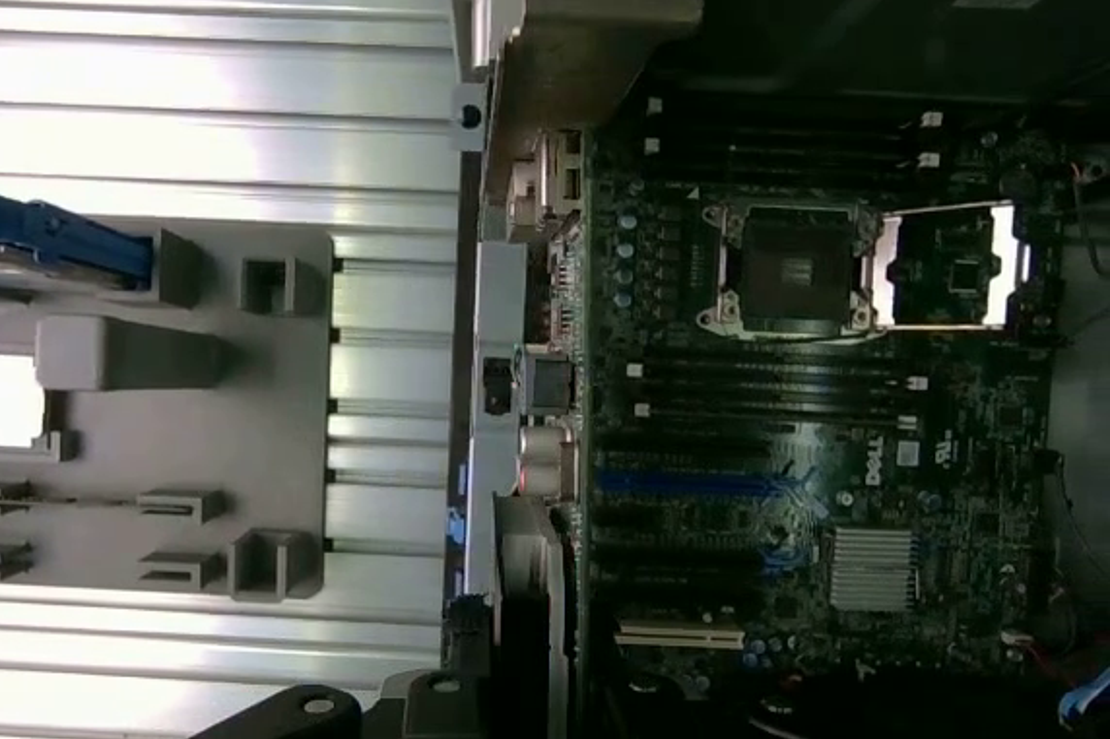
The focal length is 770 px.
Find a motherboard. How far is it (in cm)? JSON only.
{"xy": [806, 295], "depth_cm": 40.2}
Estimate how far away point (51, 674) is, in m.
0.443
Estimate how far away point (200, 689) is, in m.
0.441
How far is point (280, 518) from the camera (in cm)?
43.0
